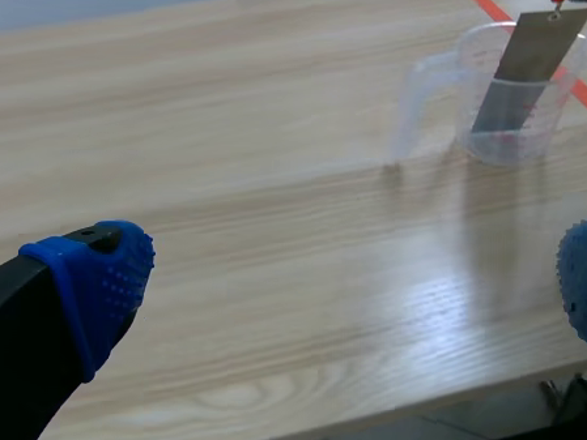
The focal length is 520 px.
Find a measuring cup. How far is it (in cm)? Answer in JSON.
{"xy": [503, 120], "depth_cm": 37.6}
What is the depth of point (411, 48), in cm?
55.3
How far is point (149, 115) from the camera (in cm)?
49.7
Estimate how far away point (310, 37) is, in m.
0.586
